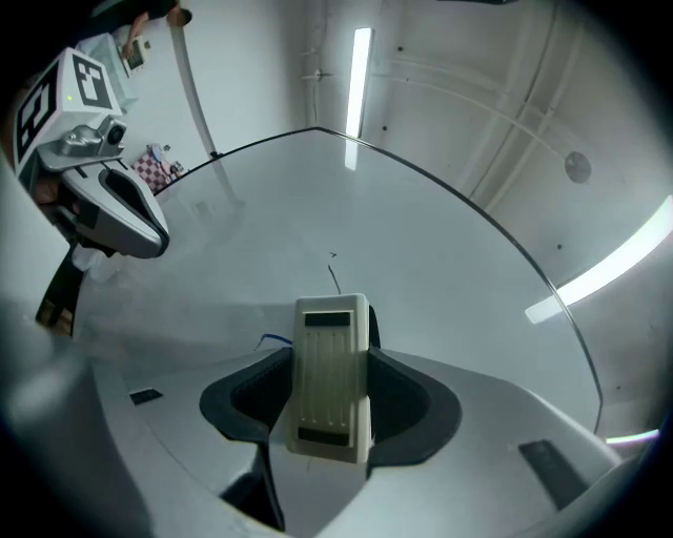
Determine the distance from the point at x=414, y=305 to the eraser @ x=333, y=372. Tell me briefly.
The actual distance between the point at x=414, y=305 and the eraser @ x=333, y=372 is close to 9.9 centimeters.
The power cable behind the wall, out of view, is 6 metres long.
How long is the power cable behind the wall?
6 metres
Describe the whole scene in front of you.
A gripper holds a pale, cream-coloured eraser in front of a large, glossy white board that has a few small pen marks on it. Another gripper device carrying a white cube with black-and-white markers is at the left. Bright strip lights and a pale ceiling or wall are visible beyond the board.
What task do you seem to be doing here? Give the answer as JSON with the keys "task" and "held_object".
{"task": "wiping marks off a whiteboard", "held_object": "eraser"}
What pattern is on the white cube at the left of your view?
It has square, blocky black-and-white markers on its faces.
